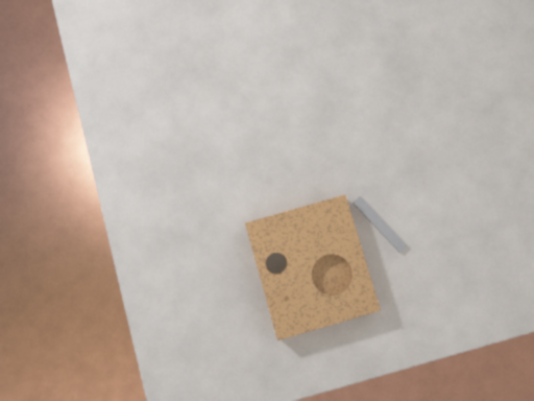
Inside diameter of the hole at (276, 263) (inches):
1.1
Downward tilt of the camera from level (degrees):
83
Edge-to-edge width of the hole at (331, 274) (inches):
2.1
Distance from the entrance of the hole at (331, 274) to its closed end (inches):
0.5
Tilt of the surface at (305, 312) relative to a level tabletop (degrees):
0
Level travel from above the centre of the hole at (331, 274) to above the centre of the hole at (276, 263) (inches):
2.8
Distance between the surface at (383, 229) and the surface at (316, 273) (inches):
4.3
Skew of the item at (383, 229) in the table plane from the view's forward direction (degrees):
41
